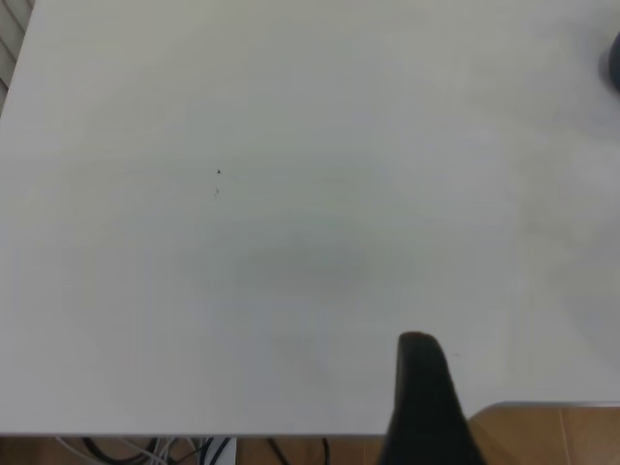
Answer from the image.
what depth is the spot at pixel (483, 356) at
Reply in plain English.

The spot at pixel (483, 356) lies at roughly 48.6 cm from the camera.

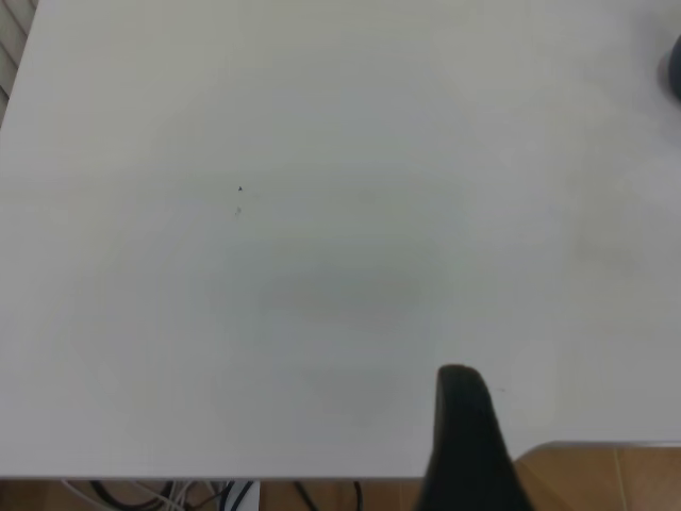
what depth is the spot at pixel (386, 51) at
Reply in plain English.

The spot at pixel (386, 51) lies at roughly 62.3 cm from the camera.

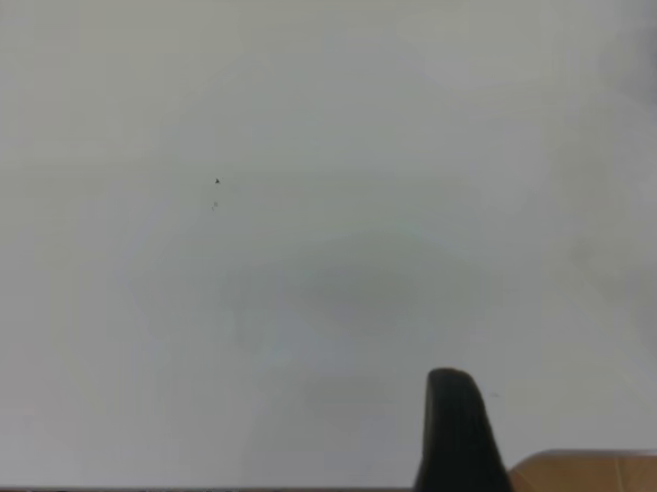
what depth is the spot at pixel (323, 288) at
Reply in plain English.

The spot at pixel (323, 288) lies at roughly 52.1 cm from the camera.

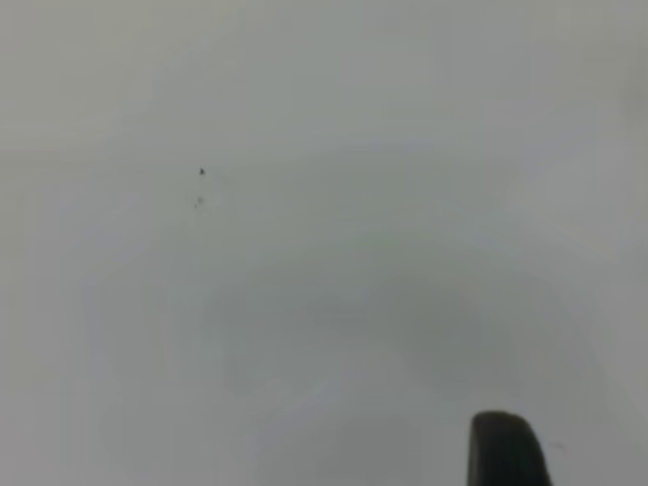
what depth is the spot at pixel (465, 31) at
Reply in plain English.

The spot at pixel (465, 31) lies at roughly 60.8 cm from the camera.

